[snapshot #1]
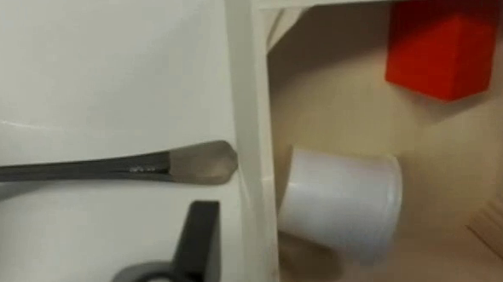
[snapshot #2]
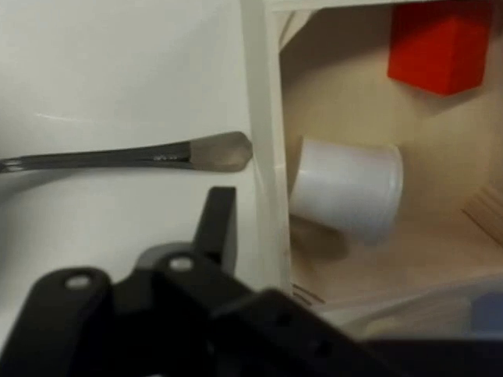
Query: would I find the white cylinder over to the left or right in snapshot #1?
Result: right
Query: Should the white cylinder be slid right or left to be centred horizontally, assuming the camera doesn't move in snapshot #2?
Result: left
